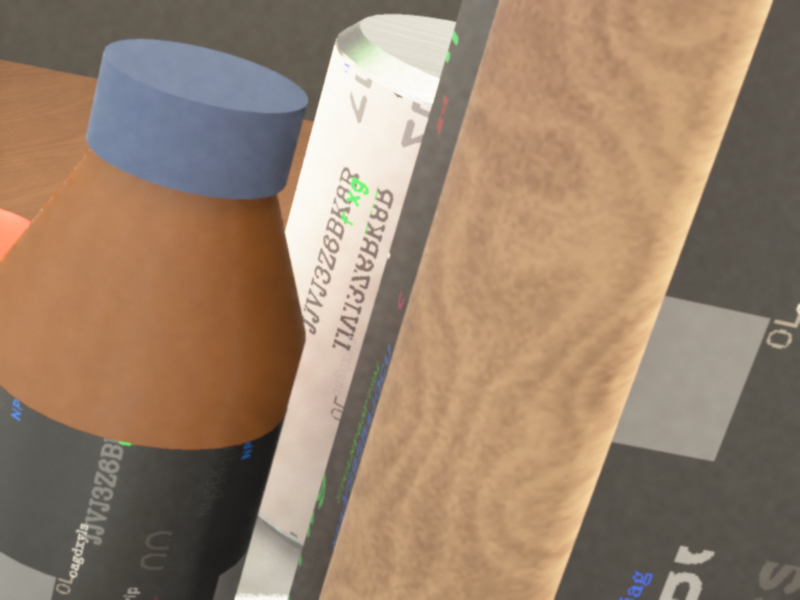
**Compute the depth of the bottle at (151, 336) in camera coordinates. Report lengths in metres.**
around 0.219 m

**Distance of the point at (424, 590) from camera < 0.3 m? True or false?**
true

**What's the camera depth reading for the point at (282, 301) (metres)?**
around 0.233 m

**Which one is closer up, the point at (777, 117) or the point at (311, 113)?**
the point at (777, 117)

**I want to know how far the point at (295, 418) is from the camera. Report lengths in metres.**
around 0.337 m

